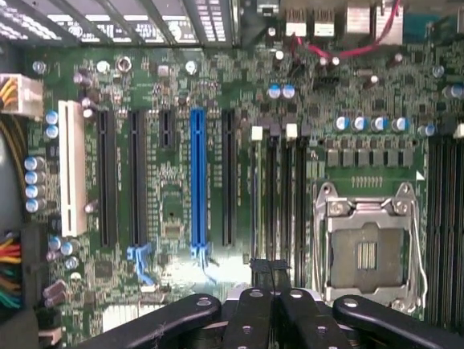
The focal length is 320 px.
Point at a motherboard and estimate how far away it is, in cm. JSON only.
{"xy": [193, 170], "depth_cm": 21.4}
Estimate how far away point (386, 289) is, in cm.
22.3
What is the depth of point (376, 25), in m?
0.190
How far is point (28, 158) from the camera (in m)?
0.206
